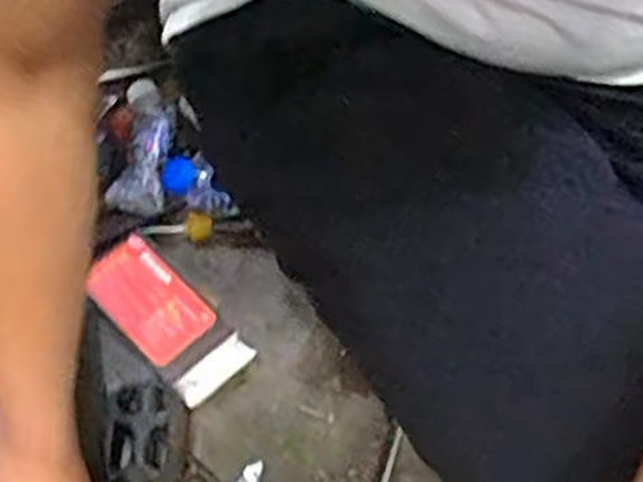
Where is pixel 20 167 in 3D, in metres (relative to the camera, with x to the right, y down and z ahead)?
(-0.139, -0.034, 0.399)

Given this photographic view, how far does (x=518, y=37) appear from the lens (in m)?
0.37

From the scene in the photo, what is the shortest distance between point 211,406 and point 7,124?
0.44m

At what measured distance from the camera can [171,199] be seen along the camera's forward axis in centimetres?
86.4

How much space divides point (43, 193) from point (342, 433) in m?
0.44

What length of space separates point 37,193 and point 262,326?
0.42 metres

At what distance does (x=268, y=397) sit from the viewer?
786 millimetres

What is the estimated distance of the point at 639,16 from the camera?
1.180 ft

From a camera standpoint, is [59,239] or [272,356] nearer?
[59,239]

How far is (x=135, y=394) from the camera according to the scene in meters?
0.76

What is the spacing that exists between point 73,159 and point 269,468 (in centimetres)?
42.4

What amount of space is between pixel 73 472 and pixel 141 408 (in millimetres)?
247

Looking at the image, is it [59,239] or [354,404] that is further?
[354,404]

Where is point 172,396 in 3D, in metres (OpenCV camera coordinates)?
(-0.133, 0.138, 0.772)

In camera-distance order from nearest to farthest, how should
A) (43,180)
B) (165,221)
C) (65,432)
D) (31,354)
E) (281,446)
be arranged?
(43,180) < (31,354) < (65,432) < (281,446) < (165,221)

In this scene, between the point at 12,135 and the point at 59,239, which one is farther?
the point at 59,239

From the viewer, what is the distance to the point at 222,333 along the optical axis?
80.3cm

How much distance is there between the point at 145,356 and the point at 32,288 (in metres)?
0.36

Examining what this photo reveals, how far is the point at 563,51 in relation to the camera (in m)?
0.37

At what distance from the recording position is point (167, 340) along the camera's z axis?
31.11 inches

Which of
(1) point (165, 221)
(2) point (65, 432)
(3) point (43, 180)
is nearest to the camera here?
(3) point (43, 180)

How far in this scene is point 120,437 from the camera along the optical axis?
74.6cm

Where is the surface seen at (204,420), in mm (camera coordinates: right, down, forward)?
(-104, 158, 769)
